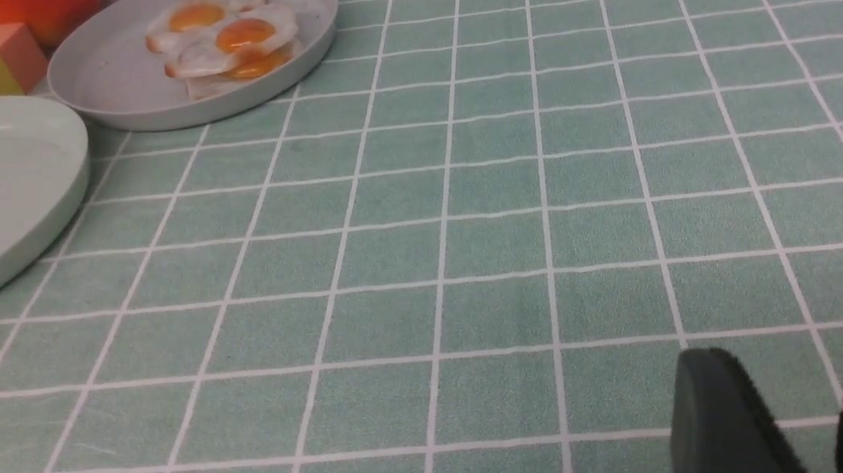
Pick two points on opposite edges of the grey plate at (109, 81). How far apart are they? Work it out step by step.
Real size ≈ 18.5 cm
Opposite edges: (57, 96), (337, 2)
Size in pixels = √((337 - 57)² + (96 - 2)²) = 295 px
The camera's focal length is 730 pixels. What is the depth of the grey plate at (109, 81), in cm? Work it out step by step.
Depth = focal length · real size / size in pixels = 730 · 18.5 / 295 = 45.8 cm
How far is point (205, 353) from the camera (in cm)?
31.0
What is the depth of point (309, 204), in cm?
37.2
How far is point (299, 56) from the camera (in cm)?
44.6
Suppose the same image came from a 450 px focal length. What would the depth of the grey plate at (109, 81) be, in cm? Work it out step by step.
Depth = focal length · real size / size in pixels = 450 · 18.5 / 295 = 28.2 cm
